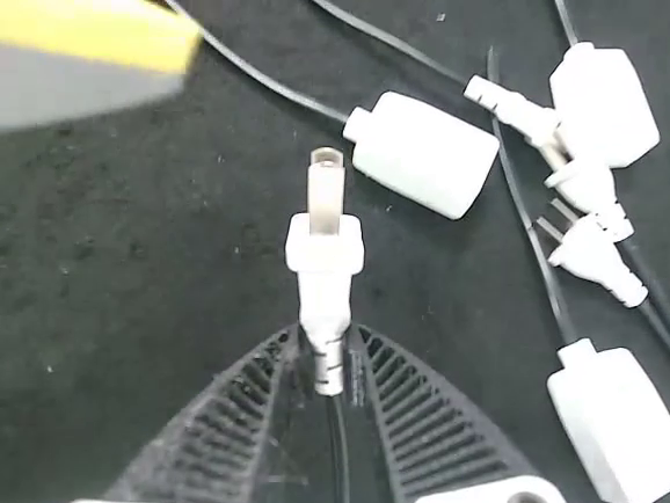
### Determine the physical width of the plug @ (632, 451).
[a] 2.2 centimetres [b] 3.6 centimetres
b

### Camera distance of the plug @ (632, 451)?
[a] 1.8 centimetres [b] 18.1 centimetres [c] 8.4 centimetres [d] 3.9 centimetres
b

